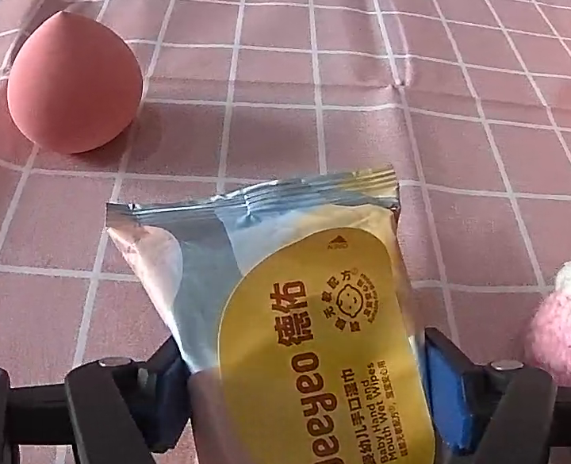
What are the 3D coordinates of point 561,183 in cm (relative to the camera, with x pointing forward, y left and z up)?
(23.4, -11.8, 2.0)

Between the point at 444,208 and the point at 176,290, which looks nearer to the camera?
the point at 176,290

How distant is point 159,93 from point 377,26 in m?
0.128

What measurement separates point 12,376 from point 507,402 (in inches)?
5.52

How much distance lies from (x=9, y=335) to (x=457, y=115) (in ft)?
0.672

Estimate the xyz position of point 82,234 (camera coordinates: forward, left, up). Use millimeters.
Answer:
(198, 70, -1)

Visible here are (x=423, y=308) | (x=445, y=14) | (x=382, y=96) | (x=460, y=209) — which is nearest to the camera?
(x=423, y=308)

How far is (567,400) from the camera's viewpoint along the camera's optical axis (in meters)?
0.089

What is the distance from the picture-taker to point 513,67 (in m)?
0.290

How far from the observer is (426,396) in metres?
0.122

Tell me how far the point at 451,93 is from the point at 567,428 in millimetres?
208

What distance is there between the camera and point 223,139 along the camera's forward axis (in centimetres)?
23.5

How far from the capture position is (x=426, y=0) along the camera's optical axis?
1.088 feet

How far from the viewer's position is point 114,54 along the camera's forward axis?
204 mm

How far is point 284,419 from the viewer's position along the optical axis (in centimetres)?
11.9

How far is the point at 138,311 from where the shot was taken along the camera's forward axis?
181 millimetres

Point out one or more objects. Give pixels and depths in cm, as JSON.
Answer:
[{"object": "pink peach-shaped soft toy", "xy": [74, 86], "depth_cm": 19.7}, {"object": "pink checked tablecloth", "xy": [314, 2], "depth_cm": 31.6}]

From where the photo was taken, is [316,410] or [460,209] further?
[460,209]
